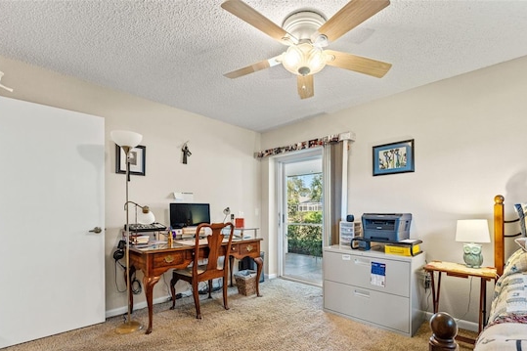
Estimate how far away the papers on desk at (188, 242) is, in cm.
292.0
